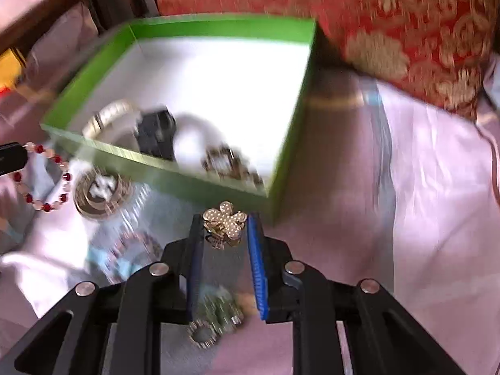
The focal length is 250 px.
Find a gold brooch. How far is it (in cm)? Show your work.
Pixel: (225, 225)
Endpoints: (220, 204), (231, 245)
Size in the image = sqrt((231 - 220)**2 + (245 - 204)**2) = 42 px
True size ~ 2.2 cm
Depth = focal length * true size / size in the image = 250 * 2.2 / 42 = 13.1 cm
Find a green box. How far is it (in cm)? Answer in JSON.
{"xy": [284, 40], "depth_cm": 26.7}
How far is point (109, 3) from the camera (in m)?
0.496
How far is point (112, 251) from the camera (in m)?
0.214
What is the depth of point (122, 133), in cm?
24.3
